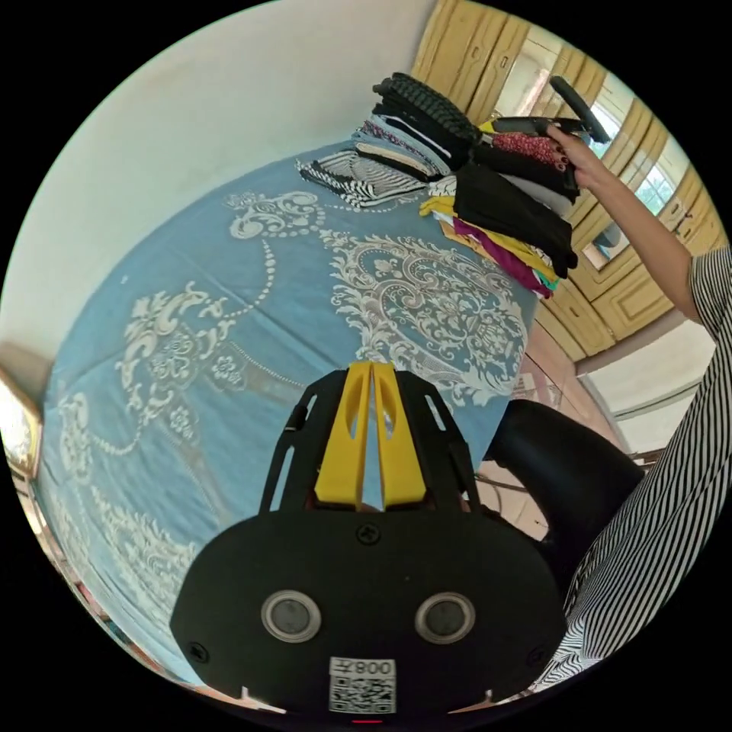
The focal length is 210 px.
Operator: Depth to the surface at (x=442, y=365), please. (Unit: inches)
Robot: 13.7 inches
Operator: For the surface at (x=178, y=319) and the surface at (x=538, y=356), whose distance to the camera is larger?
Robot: the surface at (x=538, y=356)
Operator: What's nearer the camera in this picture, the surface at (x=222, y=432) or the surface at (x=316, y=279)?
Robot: the surface at (x=222, y=432)
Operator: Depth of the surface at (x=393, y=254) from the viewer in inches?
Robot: 16.5 inches
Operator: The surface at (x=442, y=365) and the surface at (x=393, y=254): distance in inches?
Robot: 10.3 inches
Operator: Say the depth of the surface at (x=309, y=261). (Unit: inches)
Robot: 15.0 inches
